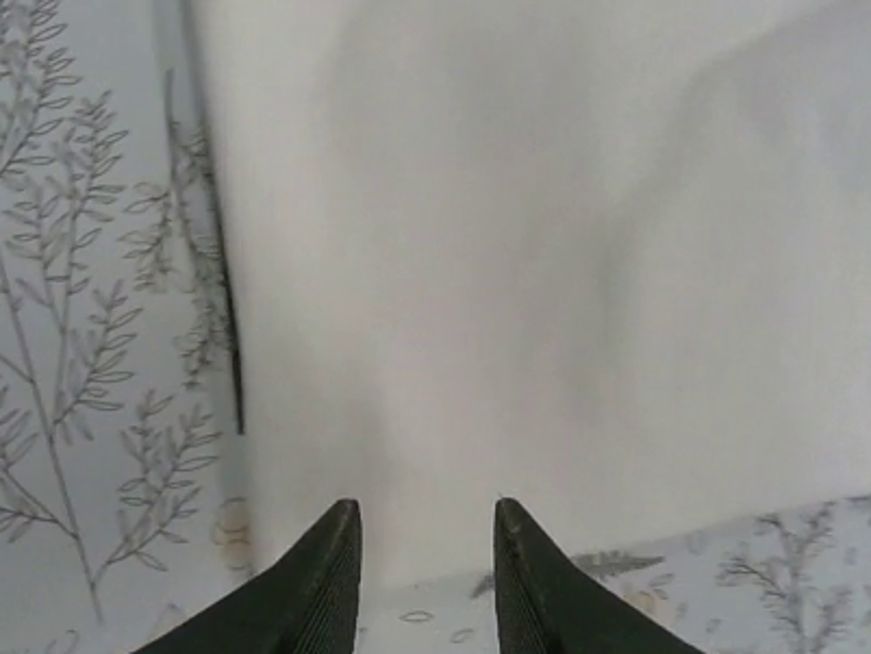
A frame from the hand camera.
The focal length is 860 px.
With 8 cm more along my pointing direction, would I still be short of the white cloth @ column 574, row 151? Yep.
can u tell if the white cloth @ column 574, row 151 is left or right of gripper right
